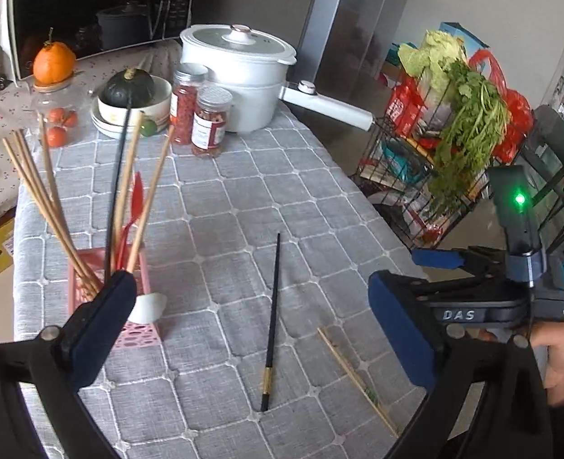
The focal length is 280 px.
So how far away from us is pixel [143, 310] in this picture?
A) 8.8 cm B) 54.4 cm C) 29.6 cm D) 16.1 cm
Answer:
D
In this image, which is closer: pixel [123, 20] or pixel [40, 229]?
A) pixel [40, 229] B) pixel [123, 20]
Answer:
A
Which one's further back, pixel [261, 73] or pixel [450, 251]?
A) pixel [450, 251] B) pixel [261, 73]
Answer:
B
